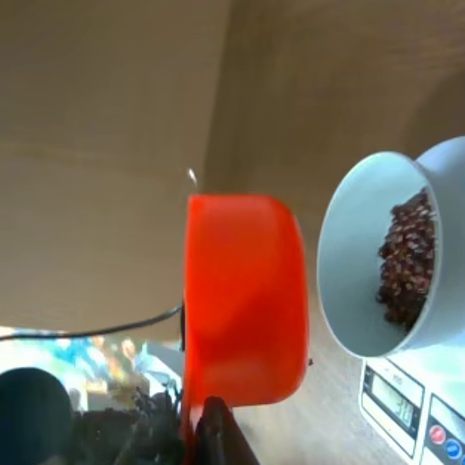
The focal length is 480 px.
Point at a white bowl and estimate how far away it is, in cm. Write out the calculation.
Pixel: (385, 178)
Edges: (376, 155), (424, 346)
Apparent size = √((424 - 376)² + (346 - 155)²) = 197 px
Actual size ≈ 11.4 cm
Depth = focal length × actual size / apparent size = 480 × 11.4 / 197 = 27.8 cm
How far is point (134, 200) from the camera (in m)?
1.058
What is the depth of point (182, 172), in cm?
106.7
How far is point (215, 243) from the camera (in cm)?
11.2
